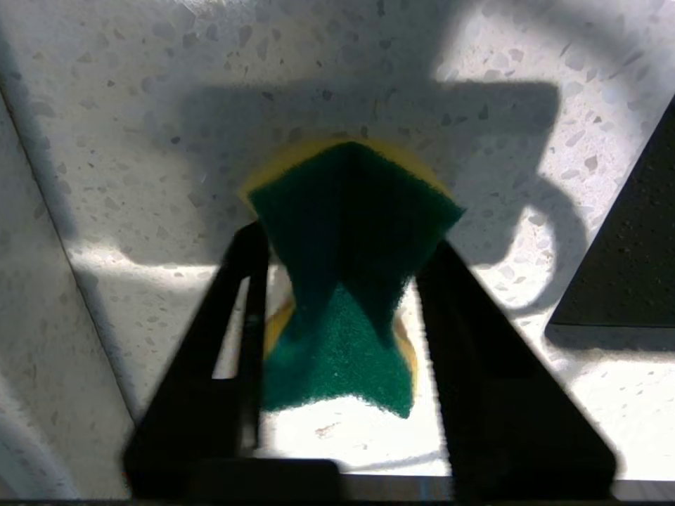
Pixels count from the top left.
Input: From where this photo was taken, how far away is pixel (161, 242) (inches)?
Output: 5.1 inches.
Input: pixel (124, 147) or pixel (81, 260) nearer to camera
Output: Pixel (124, 147).
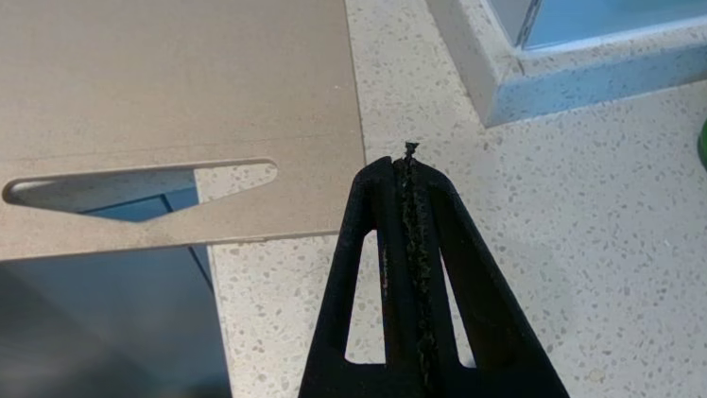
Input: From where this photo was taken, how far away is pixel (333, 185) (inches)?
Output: 13.1 inches.
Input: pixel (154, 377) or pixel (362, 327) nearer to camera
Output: Pixel (362, 327).
